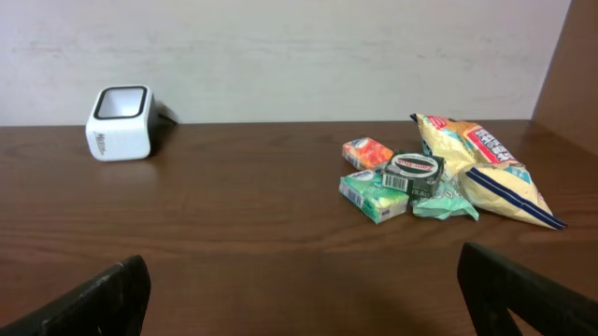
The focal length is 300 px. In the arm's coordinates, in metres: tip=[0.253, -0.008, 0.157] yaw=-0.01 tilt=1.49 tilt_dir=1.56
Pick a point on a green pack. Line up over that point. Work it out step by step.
Green pack: at (380, 201)
Where the gripper would land: below the picture
Error right in the picture ≈ 0.100 m
Error up in the picture ≈ 0.227 m
Picture right, in the arm's axes = (cos(yaw), sin(yaw)) = (cos(-0.01), sin(-0.01)) = (1.000, -0.010)
Picture up, in the arm's axes = (-sin(yaw), cos(yaw)) = (0.010, 1.000)
Move = error right * picture right + error up * picture up = 0.100 * (1.000, -0.010) + 0.227 * (0.010, 1.000) = (0.102, 0.226) m
Goal = tip + move = (0.253, -0.008) + (0.102, 0.226) = (0.355, 0.218) m
Distance to move = sqrt(0.102^2 + 0.226^2) = 0.248 m
Lined up before moving (within 0.02 m)? 0.248 >= 0.02, so no
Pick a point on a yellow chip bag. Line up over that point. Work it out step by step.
Yellow chip bag: at (499, 189)
Where the gripper would land: below the picture
Error right in the picture ≈ 0.231 m
Error up in the picture ≈ 0.220 m
Picture right, in the arm's axes = (cos(yaw), sin(yaw)) = (cos(-0.01), sin(-0.01)) = (1.000, -0.010)
Picture up, in the arm's axes = (-sin(yaw), cos(yaw)) = (0.010, 1.000)
Move = error right * picture right + error up * picture up = 0.231 * (1.000, -0.010) + 0.220 * (0.010, 1.000) = (0.233, 0.218) m
Goal = tip + move = (0.253, -0.008) + (0.233, 0.218) = (0.486, 0.210) m
Distance to move = sqrt(0.233^2 + 0.218^2) = 0.319 m
Lined up before moving (within 0.02 m)? 0.319 >= 0.02, so no
